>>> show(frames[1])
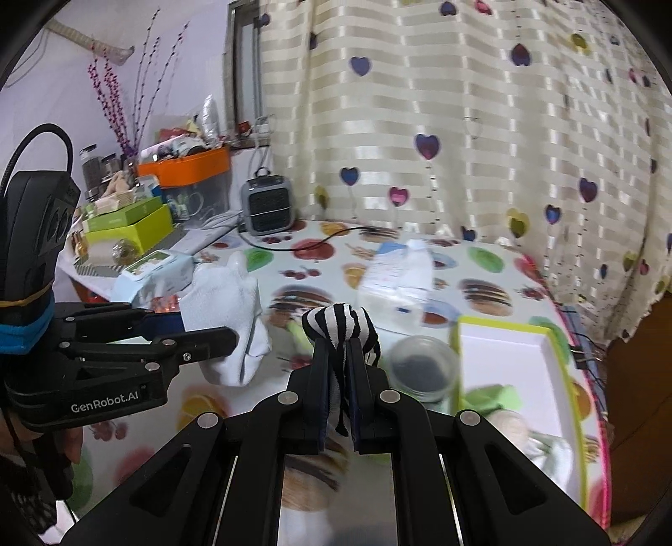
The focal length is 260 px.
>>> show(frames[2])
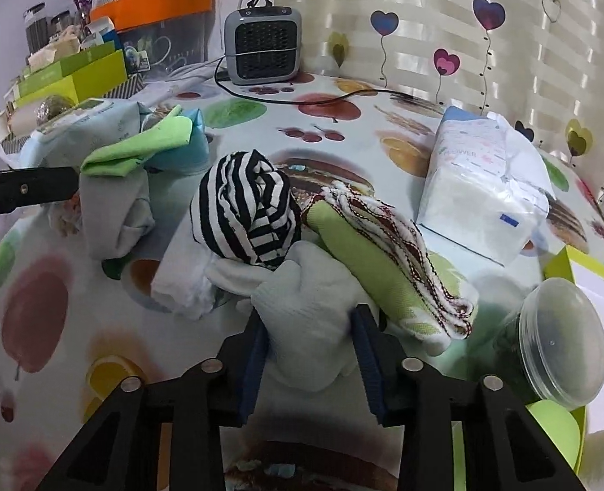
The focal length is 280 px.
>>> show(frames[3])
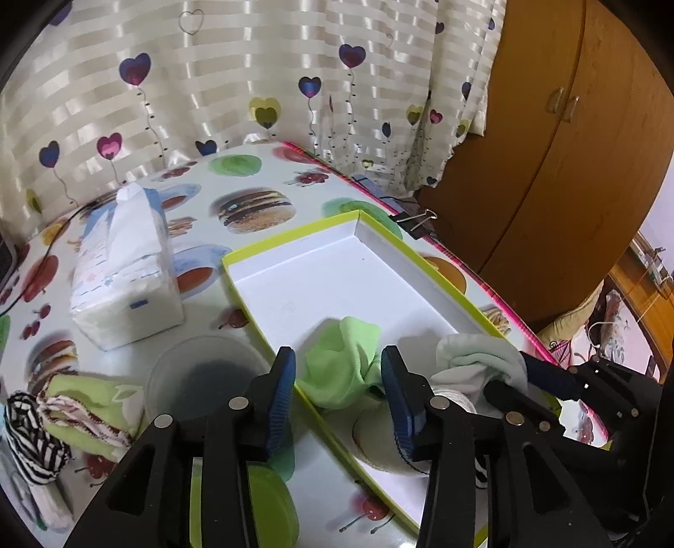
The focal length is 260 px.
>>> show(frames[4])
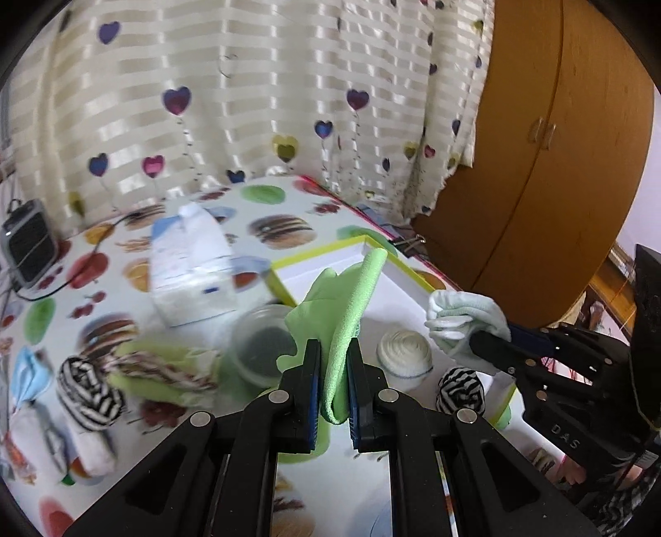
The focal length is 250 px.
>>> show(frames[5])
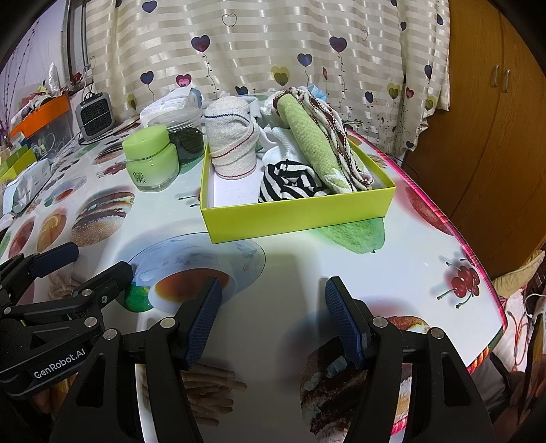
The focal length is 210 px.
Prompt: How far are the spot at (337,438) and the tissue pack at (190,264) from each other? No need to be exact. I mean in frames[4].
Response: Around 20 cm

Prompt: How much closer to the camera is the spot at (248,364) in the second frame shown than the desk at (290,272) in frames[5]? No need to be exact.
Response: 5 cm

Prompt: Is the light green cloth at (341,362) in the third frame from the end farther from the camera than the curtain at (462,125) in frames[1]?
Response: No

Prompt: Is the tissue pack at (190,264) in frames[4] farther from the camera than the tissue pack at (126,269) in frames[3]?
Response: Yes

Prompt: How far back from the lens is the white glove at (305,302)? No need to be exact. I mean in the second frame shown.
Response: Around 11 cm

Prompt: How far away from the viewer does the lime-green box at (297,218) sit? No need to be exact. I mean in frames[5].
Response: Around 15 cm

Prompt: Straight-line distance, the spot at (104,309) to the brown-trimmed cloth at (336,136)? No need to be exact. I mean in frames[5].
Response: Around 22 cm

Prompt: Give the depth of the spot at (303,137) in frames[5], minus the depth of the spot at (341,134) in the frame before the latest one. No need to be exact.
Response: -47 cm

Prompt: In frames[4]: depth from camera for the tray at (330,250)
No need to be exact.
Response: Around 33 cm

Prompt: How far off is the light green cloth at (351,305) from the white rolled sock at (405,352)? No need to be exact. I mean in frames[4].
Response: Around 8 cm

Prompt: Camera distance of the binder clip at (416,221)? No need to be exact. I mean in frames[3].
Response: Around 33 cm

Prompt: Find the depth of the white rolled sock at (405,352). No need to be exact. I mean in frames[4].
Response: Around 16 cm

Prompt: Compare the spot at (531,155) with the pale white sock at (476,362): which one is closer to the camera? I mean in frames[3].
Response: The pale white sock at (476,362)

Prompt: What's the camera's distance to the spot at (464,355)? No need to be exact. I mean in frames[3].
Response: Around 14 cm

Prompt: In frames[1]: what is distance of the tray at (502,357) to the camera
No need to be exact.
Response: Around 27 cm

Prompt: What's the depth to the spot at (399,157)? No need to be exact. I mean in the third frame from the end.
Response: Around 74 cm

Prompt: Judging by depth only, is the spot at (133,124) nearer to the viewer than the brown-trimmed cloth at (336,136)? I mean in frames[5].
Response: No

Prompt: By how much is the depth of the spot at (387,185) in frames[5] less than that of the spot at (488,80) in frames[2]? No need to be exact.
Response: 19 cm

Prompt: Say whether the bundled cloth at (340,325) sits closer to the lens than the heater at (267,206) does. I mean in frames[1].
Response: Yes

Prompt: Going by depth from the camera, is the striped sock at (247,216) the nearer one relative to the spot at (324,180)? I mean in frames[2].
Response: Yes

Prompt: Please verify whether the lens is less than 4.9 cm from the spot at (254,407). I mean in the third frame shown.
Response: No

